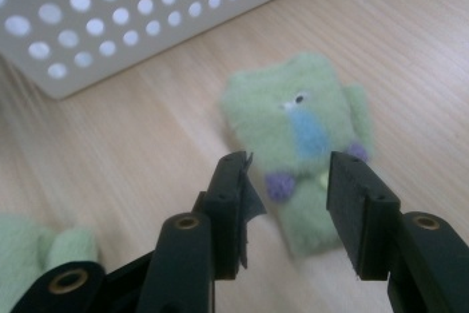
If pixels are streamed from the bottom row upward, does the green plush toy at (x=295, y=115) arrive after the purple tuft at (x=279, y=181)?
Answer: Yes.
Pulling a blind down over this picture from the top, which disappears first: the purple tuft or the green plush toy?
Answer: The green plush toy.
